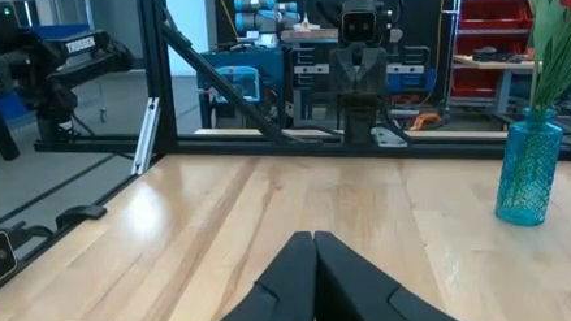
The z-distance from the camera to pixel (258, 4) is 2.76 m.
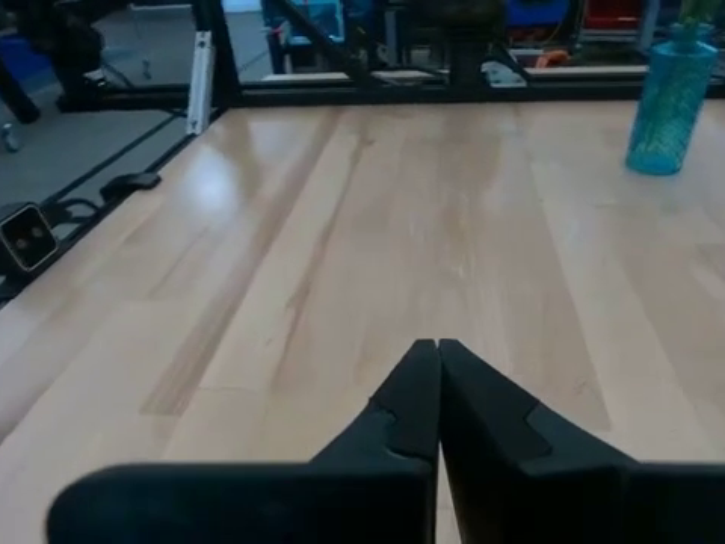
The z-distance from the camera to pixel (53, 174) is 2.75 m.
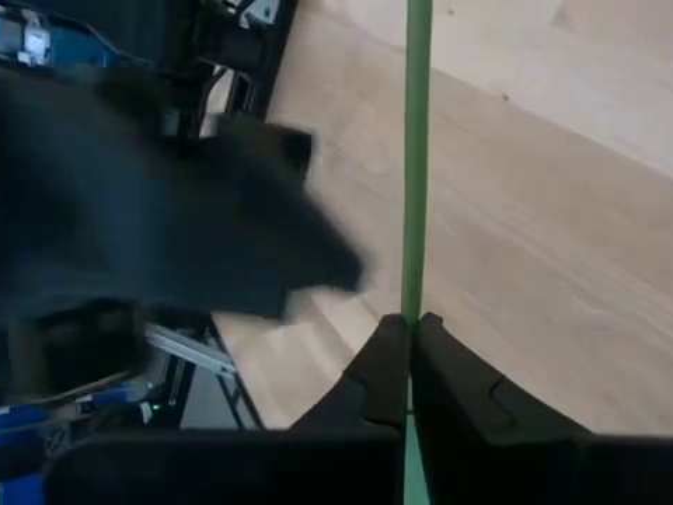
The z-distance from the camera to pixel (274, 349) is 0.51 m.
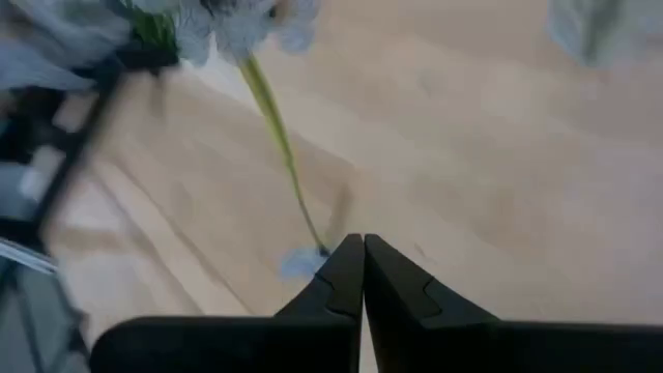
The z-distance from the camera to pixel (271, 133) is 0.40 m.
